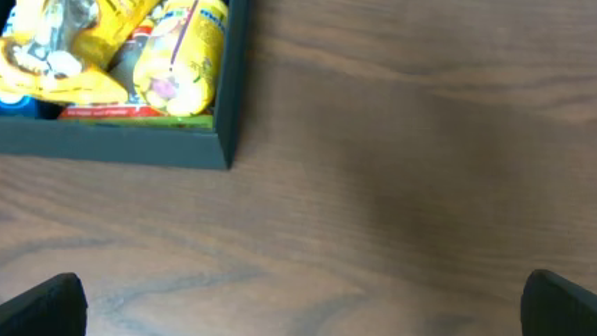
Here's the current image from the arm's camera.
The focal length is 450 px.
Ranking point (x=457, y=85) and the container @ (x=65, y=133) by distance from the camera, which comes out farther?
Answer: Point (x=457, y=85)
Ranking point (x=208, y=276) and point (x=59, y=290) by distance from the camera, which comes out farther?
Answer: Point (x=208, y=276)
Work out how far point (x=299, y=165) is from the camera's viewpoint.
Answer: ~36.6 cm
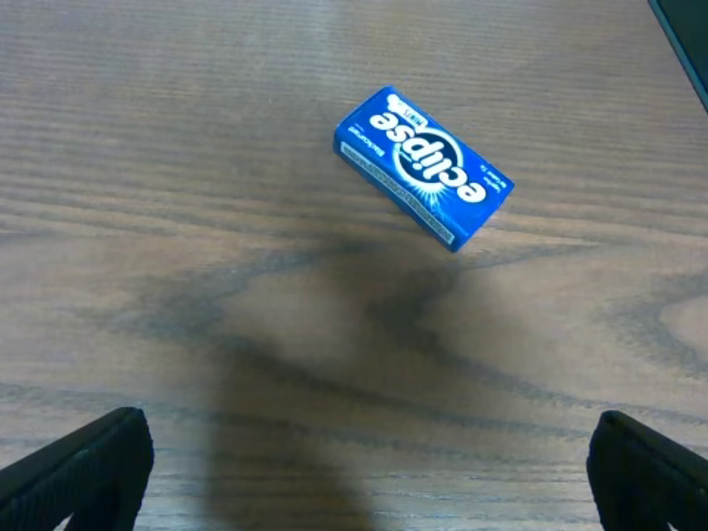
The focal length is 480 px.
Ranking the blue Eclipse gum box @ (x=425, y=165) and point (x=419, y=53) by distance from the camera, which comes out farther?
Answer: Point (x=419, y=53)
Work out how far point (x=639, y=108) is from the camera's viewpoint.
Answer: ~25.5 cm
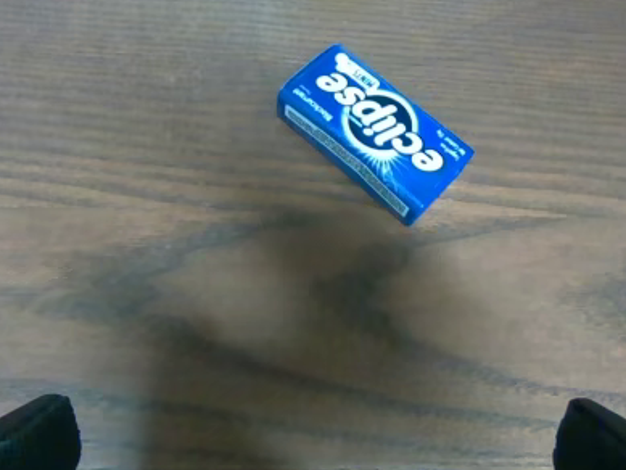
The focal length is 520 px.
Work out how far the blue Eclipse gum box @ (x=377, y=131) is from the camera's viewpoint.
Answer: ~20.9 cm
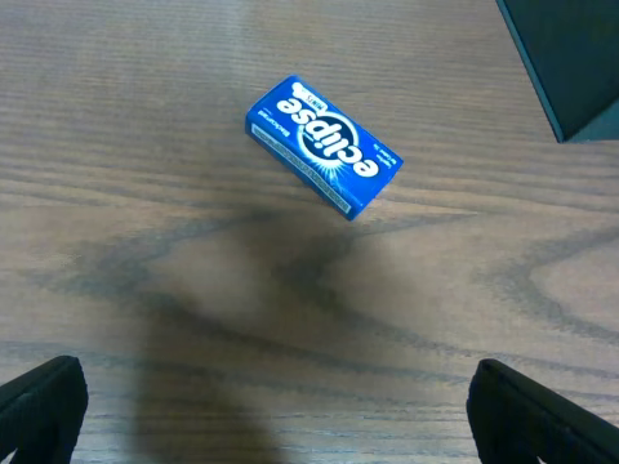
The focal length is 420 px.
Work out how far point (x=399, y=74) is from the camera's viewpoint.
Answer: ~26.4 cm
